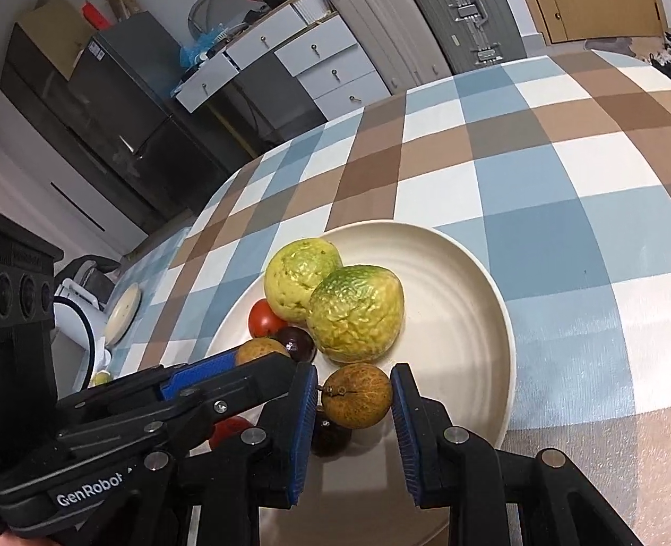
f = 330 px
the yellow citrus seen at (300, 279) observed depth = 19 centimeters.
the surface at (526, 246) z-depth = 17 centimeters.
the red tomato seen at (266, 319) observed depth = 21 centimeters.
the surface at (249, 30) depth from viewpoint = 127 centimeters.
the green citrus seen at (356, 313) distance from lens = 15 centimeters.
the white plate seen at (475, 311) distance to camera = 15 centimeters.
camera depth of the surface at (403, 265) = 20 centimeters.
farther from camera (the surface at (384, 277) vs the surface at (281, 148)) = The surface at (281, 148).
